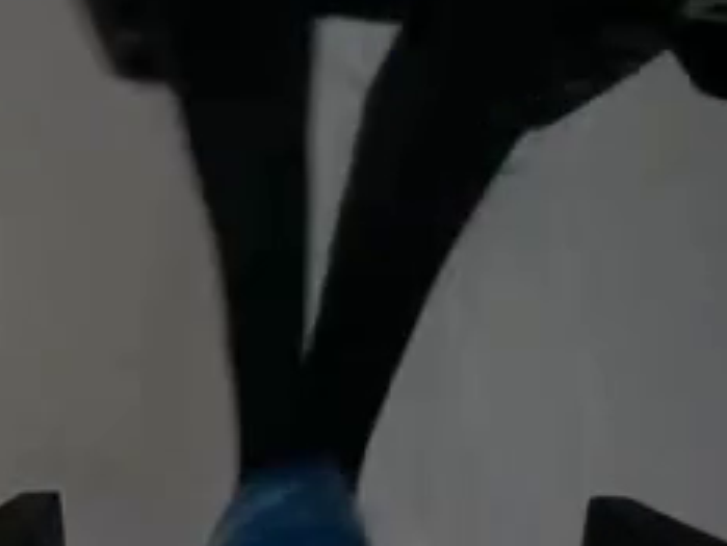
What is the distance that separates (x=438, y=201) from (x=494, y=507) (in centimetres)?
21.8

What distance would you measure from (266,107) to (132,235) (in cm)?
22.6

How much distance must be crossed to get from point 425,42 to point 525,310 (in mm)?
246

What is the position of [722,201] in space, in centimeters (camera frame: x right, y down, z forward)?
(13.3, -2.6, 39.9)

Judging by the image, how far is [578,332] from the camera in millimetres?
362

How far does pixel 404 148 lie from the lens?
127 mm

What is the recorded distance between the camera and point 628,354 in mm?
362

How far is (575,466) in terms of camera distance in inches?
13.38

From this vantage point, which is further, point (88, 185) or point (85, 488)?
point (88, 185)

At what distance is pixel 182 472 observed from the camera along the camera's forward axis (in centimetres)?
30.8

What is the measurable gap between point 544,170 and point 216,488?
6.75 inches

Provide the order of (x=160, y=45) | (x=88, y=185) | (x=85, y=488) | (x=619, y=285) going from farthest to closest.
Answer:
(x=619, y=285)
(x=88, y=185)
(x=85, y=488)
(x=160, y=45)

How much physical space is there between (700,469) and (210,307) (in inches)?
6.83

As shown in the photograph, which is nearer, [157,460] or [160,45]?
[160,45]

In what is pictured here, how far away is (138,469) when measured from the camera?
30.5 cm

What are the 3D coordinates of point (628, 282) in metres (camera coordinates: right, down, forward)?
(0.093, 0.004, 0.375)

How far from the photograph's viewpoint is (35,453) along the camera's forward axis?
0.300 meters

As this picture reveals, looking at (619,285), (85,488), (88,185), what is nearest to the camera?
(85,488)

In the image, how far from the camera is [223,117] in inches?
4.87

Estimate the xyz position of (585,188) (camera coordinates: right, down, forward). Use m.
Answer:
(0.080, -0.030, 0.388)

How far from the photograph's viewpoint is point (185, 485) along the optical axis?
30.7cm

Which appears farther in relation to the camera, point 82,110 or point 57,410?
point 82,110
